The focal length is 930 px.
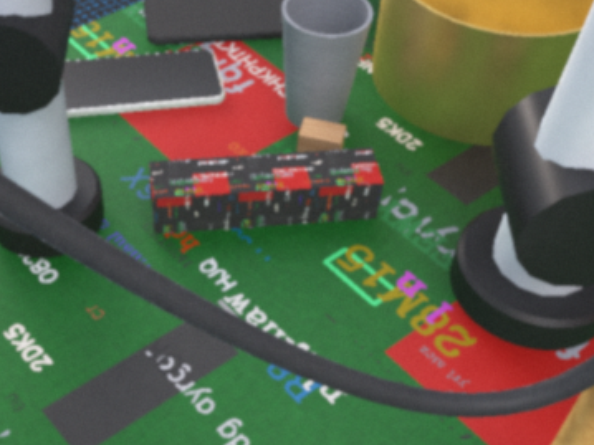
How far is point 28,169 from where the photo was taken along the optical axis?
0.657 m

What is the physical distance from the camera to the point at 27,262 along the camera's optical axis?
2.292ft

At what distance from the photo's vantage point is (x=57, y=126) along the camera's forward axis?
0.645 m

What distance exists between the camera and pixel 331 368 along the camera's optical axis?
397 mm

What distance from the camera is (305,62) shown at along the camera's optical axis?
772 millimetres

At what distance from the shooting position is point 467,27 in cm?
75.7

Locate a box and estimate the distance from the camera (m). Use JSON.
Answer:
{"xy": [263, 189], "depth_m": 0.716}

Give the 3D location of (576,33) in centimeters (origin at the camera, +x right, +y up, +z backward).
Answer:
(21.9, 14.7, -76.3)

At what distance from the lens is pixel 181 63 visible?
871mm

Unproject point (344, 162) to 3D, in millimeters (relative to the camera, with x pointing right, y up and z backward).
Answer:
(37, 47, -744)

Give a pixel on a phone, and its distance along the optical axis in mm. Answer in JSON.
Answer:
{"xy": [141, 83], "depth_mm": 846}

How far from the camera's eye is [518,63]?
30.36 inches

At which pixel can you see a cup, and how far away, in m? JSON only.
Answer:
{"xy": [321, 57], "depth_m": 0.763}
